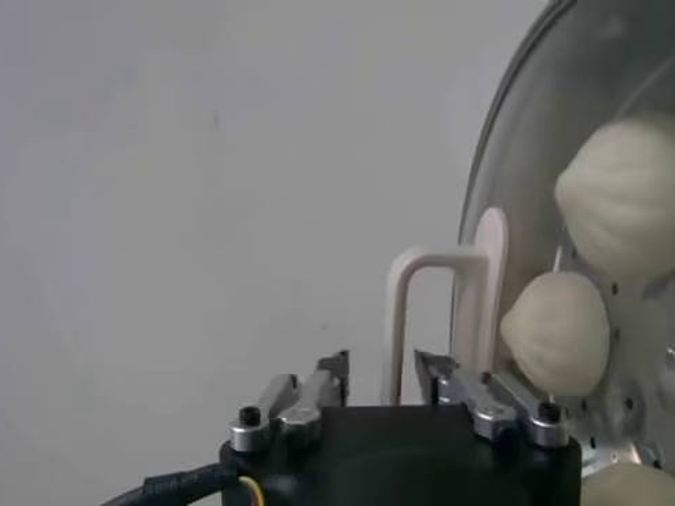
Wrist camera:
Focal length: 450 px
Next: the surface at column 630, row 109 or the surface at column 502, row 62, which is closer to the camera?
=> The surface at column 630, row 109 is in front.
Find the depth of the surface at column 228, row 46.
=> Roughly 0.50 m.
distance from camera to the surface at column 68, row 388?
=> It's about 0.56 m away.
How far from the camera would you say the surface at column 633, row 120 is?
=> Looks like 0.20 m.
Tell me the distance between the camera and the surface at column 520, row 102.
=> About 0.25 m from the camera.
